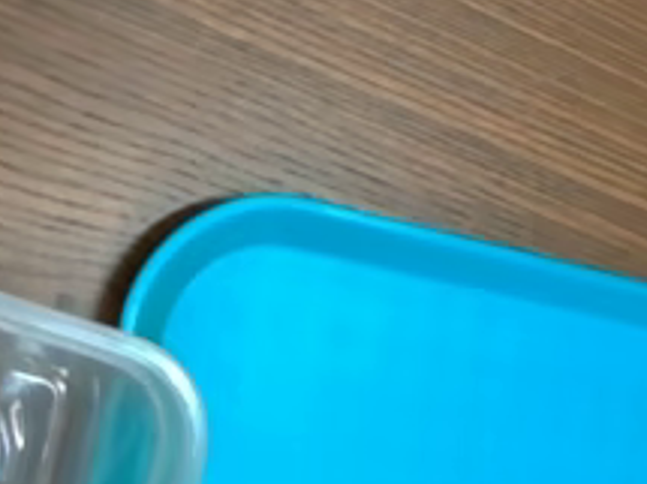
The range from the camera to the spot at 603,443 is 349 millimeters.
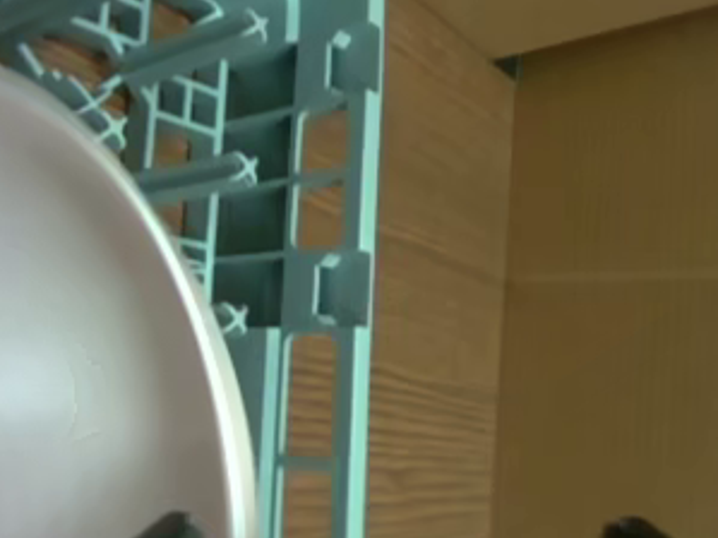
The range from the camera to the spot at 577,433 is 507 millimeters.
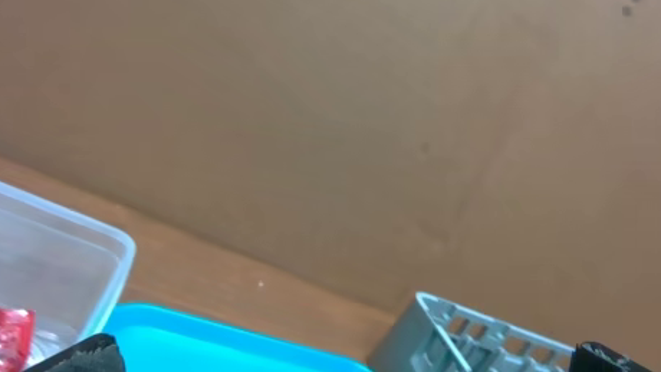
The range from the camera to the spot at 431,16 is 577 millimeters.
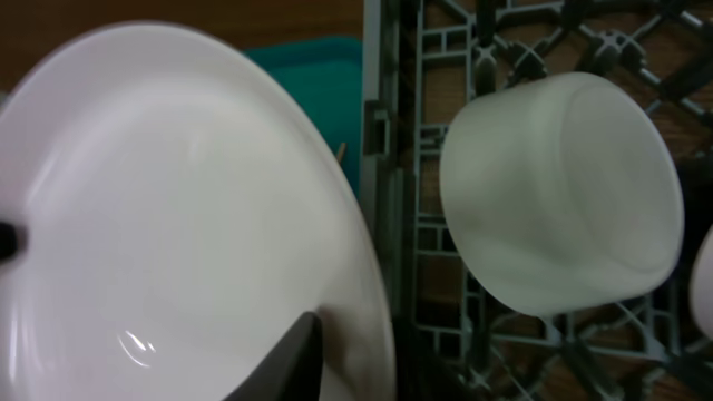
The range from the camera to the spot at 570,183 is 131 millimeters.
